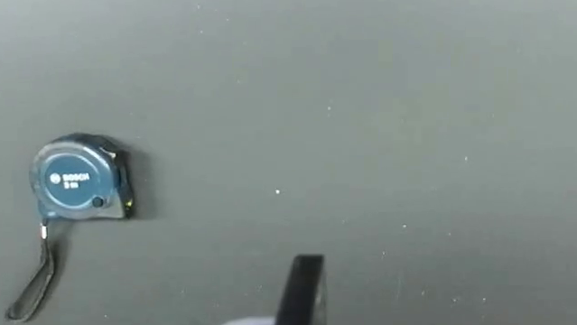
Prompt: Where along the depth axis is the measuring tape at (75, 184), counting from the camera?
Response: 494 mm

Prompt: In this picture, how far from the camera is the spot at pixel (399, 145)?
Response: 494 mm

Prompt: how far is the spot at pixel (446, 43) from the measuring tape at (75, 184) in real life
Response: 283 mm

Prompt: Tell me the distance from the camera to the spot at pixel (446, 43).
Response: 478 mm

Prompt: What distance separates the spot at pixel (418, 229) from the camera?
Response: 504 mm

